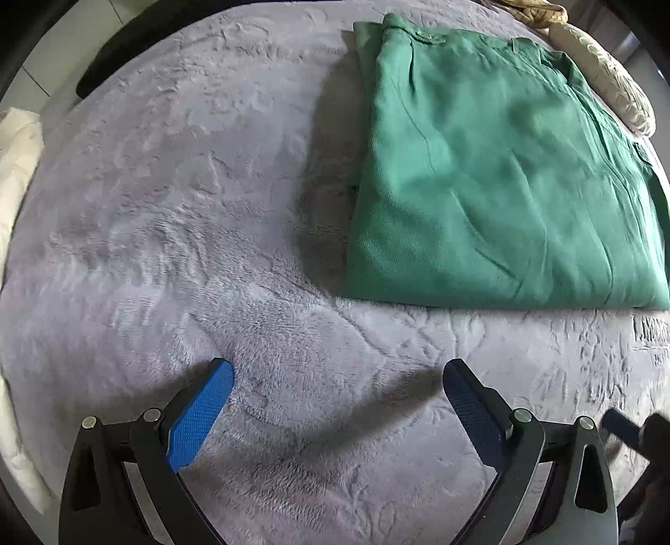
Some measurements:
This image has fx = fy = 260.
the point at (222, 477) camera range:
8.1cm
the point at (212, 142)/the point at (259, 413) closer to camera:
the point at (259, 413)
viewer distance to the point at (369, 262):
9.4cm
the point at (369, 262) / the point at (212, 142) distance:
10.6cm
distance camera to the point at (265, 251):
10.5cm
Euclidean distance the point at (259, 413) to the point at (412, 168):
11.7cm
